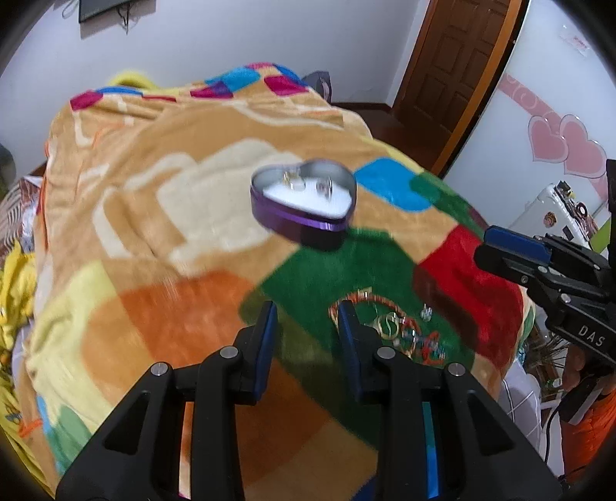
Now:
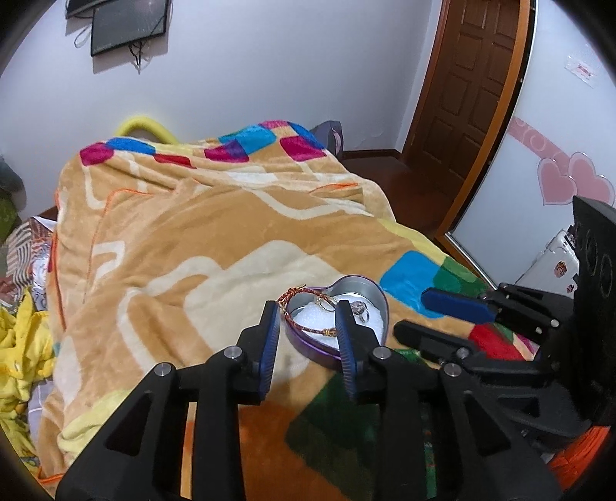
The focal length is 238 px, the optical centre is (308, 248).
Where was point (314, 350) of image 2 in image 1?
[280, 217]
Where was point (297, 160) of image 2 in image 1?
[280, 95]
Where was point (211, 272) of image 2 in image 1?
[186, 165]
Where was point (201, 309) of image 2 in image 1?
[173, 195]
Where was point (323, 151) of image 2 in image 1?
[307, 88]
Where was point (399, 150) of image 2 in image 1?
[390, 105]
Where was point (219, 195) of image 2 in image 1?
[200, 109]
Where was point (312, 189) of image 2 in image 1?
[293, 115]
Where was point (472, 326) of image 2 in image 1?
[453, 226]
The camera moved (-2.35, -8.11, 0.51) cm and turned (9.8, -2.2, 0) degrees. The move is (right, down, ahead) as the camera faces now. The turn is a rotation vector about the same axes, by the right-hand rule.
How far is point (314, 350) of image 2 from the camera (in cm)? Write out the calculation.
Same point in image 1: (280, 217)
Lens distortion: too large to triangulate
Depth: about 19.3 cm
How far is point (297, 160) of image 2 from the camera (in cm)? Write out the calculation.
Same point in image 1: (280, 95)
Lens distortion: too large to triangulate
Depth: about 61.9 cm
